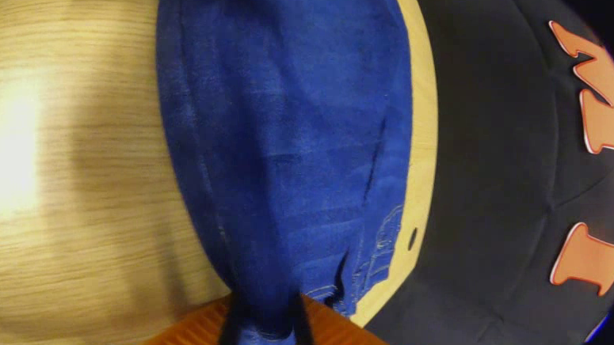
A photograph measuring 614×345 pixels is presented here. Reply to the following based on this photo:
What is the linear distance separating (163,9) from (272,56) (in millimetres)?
60

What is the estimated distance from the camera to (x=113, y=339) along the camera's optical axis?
0.069 metres

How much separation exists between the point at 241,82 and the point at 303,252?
109 millimetres

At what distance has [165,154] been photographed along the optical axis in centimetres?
9.1

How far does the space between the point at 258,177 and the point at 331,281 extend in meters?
0.107

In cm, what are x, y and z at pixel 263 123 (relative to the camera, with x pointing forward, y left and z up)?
(11.4, 1.9, 2.6)

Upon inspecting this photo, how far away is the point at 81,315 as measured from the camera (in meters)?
0.059

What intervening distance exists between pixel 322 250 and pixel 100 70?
15.9 centimetres

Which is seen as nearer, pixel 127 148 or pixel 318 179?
pixel 127 148

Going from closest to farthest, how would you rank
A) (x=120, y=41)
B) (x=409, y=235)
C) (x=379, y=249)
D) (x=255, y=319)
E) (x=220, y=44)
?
(x=120, y=41), (x=220, y=44), (x=255, y=319), (x=379, y=249), (x=409, y=235)

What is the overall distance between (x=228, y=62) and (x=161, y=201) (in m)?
0.074

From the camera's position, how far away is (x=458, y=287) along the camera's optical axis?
476 mm

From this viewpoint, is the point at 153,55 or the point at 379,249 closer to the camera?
the point at 153,55

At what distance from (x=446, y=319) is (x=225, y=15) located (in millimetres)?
746

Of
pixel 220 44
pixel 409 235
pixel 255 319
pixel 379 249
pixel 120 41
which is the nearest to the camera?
pixel 120 41

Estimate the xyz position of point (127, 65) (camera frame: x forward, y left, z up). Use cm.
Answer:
(7.1, 6.5, 4.9)

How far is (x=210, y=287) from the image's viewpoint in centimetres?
11.5

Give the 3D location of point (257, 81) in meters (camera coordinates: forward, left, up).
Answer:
(0.109, 0.021, 0.048)

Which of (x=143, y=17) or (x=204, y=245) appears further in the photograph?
(x=204, y=245)

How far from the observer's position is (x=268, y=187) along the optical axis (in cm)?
12.0

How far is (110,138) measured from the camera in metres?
0.072

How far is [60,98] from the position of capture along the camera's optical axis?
2.07 inches

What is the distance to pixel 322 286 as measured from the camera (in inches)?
6.25
